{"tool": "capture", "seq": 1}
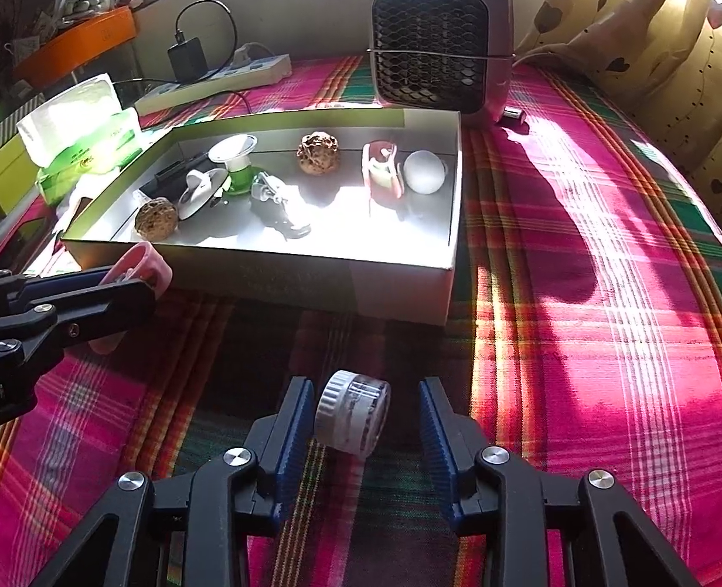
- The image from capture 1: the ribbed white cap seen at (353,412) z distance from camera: 11 centimetres
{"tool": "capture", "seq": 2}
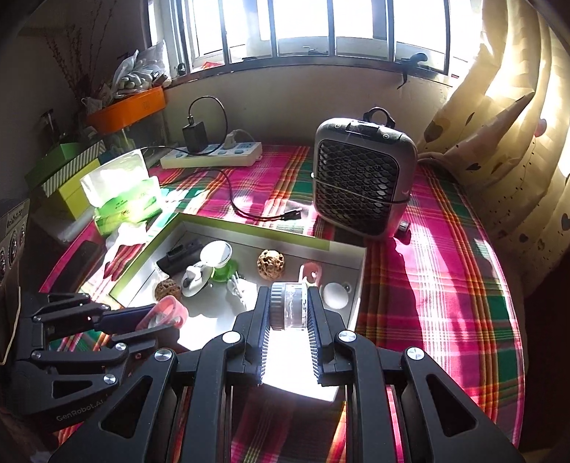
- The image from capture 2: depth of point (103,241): 30 centimetres
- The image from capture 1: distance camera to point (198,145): 27 centimetres
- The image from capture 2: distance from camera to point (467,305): 18 centimetres
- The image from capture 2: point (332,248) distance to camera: 22 centimetres
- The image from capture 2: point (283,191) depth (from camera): 36 centimetres
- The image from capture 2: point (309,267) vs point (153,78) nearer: point (309,267)
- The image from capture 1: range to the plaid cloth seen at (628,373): 12 centimetres
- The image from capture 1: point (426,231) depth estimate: 19 centimetres
